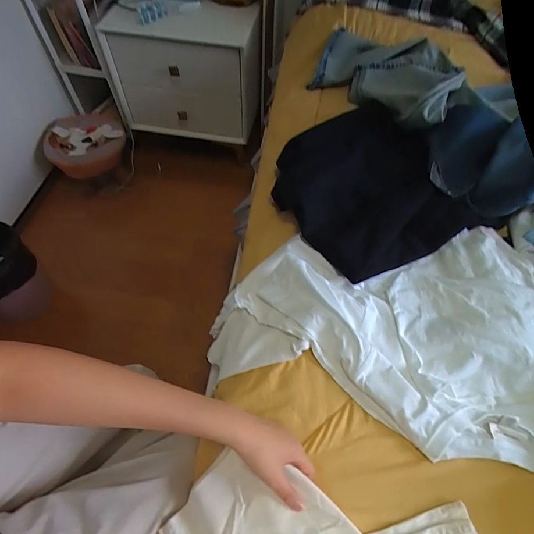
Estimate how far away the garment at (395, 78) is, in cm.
76.9
